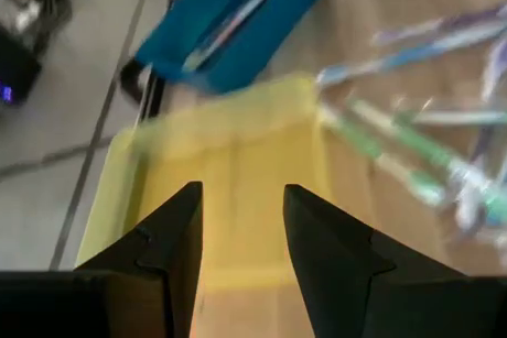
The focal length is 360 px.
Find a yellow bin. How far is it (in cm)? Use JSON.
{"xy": [241, 144], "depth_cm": 43.7}
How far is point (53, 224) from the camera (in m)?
2.094
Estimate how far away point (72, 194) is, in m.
2.161
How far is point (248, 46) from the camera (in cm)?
46.3
